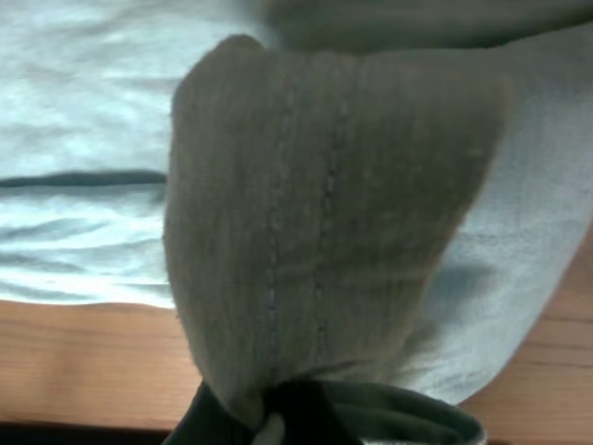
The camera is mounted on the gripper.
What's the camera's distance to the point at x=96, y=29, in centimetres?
10.4 centimetres or so.
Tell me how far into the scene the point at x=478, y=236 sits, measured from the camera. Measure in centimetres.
13.9 centimetres from the camera.
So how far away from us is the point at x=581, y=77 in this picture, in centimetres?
It's 11.1 centimetres away.
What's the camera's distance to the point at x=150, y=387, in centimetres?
About 23.6 centimetres from the camera.
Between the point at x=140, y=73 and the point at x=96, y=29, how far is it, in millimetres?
Straight line: 16 millimetres.
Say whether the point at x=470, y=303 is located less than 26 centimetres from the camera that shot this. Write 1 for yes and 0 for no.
1
